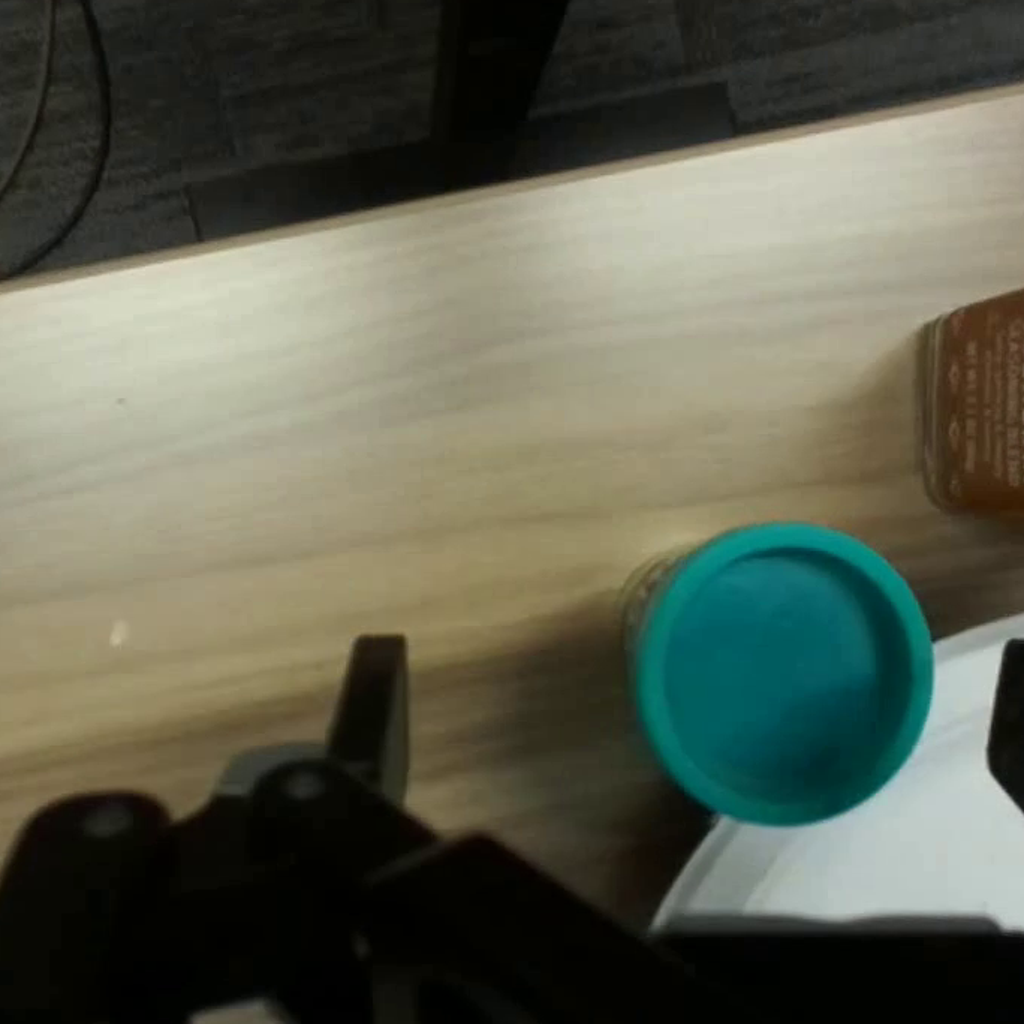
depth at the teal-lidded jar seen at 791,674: 7.3in
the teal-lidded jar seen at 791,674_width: 2.0in
